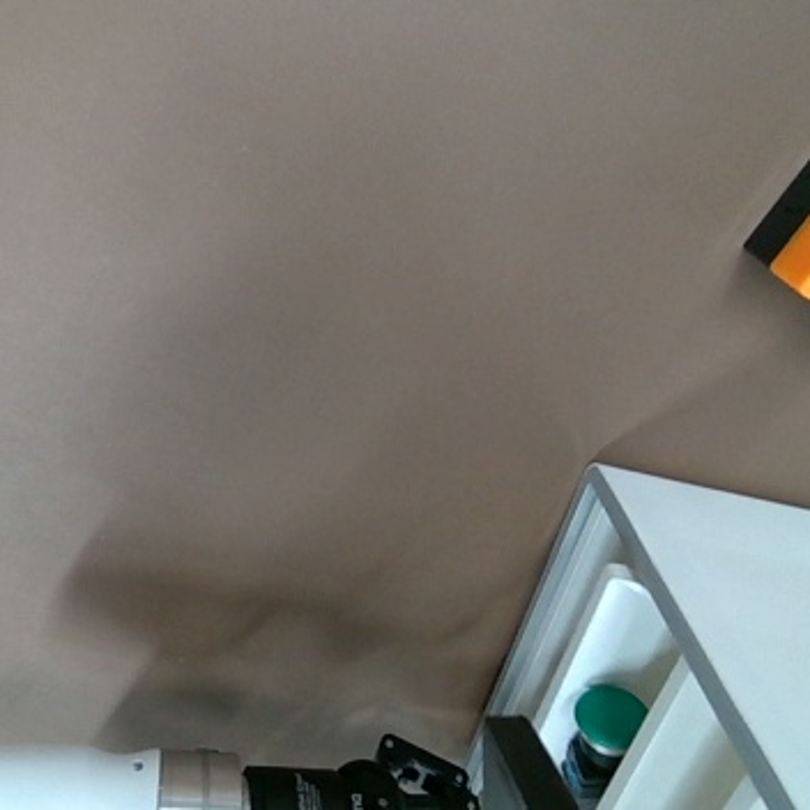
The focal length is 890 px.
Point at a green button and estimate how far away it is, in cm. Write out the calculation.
Location: (608, 712)
Edges: (589, 742), (627, 690)
Span in pixels = sqrt((627 - 589)^2 + (742 - 690)^2) = 64 px
Physical span ≈ 3.5 cm
Distance = focal length * physical span / span in pixels = 890 * 3.5 / 64 = 48.7 cm
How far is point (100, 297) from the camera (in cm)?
48.0
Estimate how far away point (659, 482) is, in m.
0.504
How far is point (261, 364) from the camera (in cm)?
49.5
